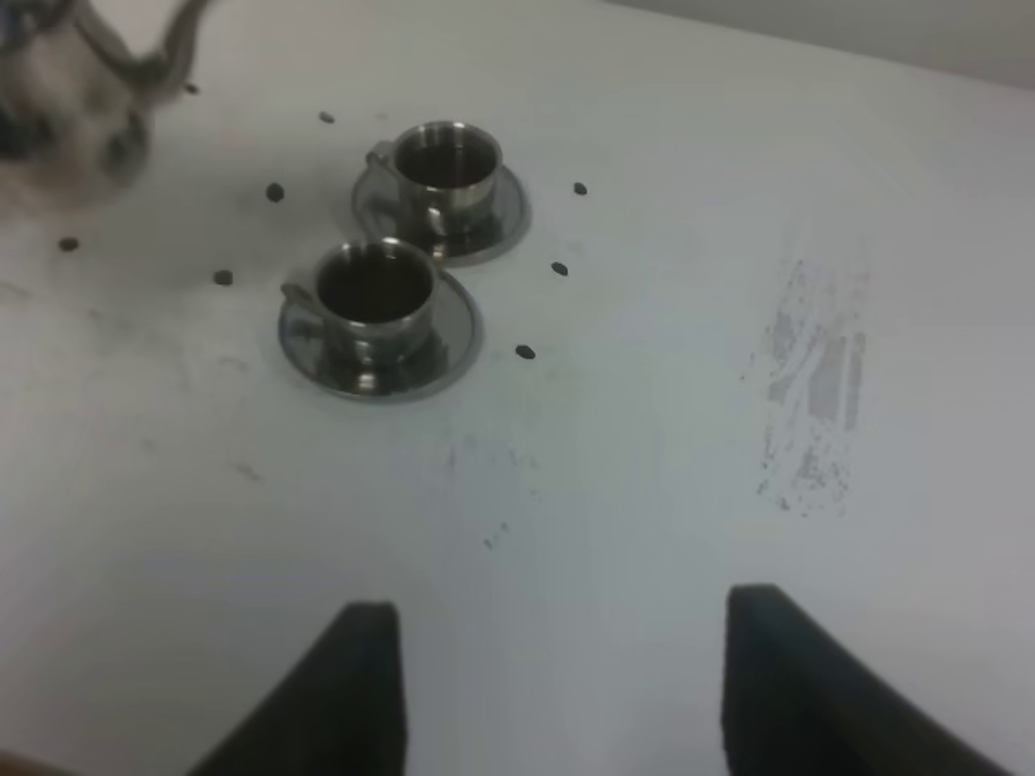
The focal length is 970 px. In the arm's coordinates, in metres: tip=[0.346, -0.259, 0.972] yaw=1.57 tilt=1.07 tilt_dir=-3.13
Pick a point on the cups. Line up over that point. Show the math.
Cups: at (375, 290)
Going straight down, the gripper lands: below the picture
Gap right in the picture ≈ -0.073 m
Gap up in the picture ≈ 0.281 m
Picture right, in the arm's axes = (cos(yaw), sin(yaw)) = (cos(1.57), sin(1.57)) = (0.001, 1.000)
Picture up, in the arm's axes = (-sin(yaw), cos(yaw)) = (-1.000, 0.001)
Move = gap right × picture right + gap up × picture up = -0.073 × (0.001, 1.000) + 0.281 × (-1.000, 0.001) = (-0.281, -0.073) m
Target = tip + move = (0.346, -0.259) + (-0.281, -0.073) = (0.065, -0.332) m
Distance to move = √((-0.281)² + (-0.073)²) = 0.290 m
Lined up before the move (within 0.02 m)? 0.290 ≥ 0.02, so no
